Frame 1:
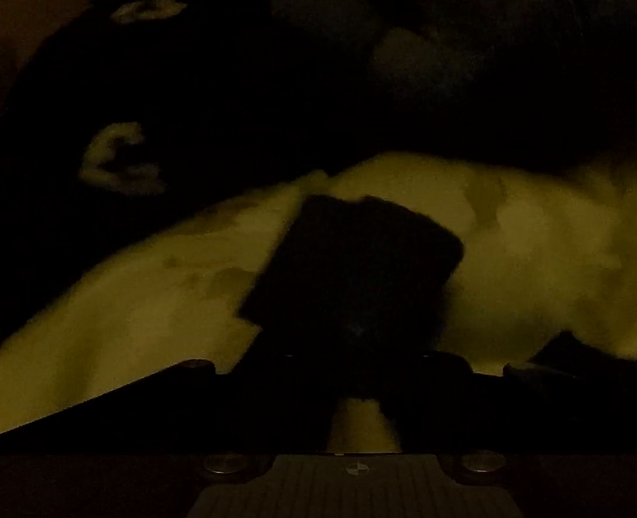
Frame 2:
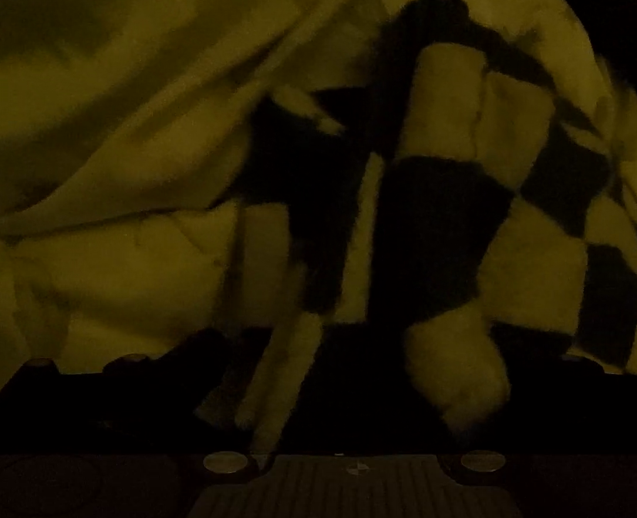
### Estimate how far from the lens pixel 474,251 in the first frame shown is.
17.4 cm

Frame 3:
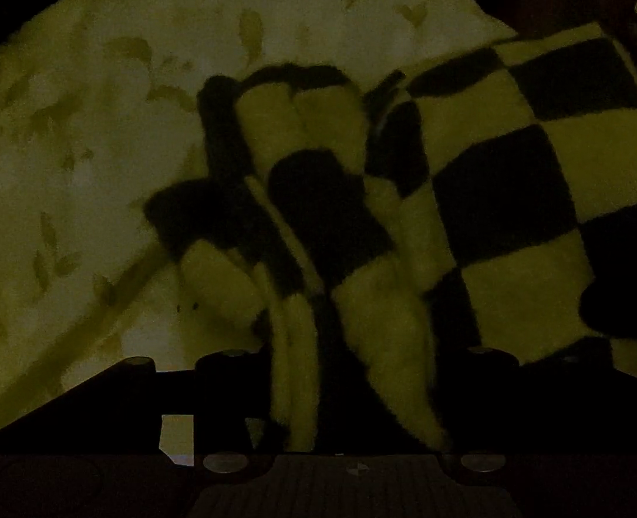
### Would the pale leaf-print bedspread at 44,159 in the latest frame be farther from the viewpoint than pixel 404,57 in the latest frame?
no

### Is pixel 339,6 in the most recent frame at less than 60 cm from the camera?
yes

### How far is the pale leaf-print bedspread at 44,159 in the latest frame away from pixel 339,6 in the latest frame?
24.1 cm

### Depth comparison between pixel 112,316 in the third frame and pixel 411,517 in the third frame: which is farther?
pixel 112,316 in the third frame

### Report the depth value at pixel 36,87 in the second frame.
11.3 cm

